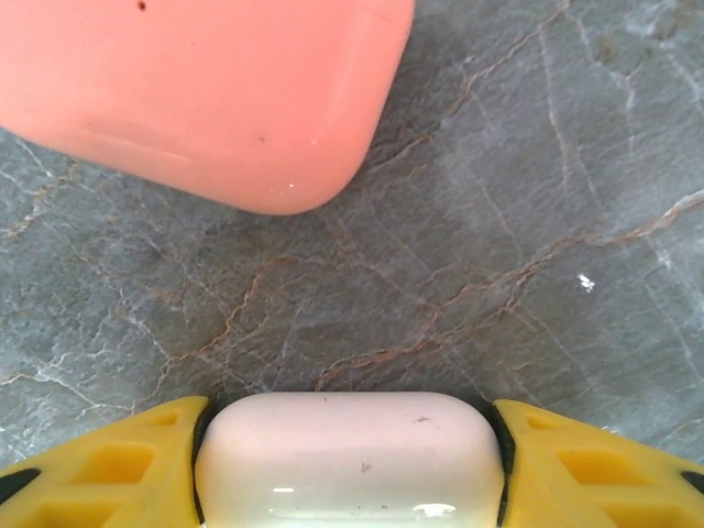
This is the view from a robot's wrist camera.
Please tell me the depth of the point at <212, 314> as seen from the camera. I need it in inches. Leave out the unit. 3.4
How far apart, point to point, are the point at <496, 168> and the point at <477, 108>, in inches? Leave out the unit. 0.4
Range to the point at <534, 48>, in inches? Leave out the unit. 2.7
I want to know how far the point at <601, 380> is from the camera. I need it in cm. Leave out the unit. 8.9
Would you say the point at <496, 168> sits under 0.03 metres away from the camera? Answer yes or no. no
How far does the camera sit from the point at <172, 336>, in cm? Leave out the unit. 8.9
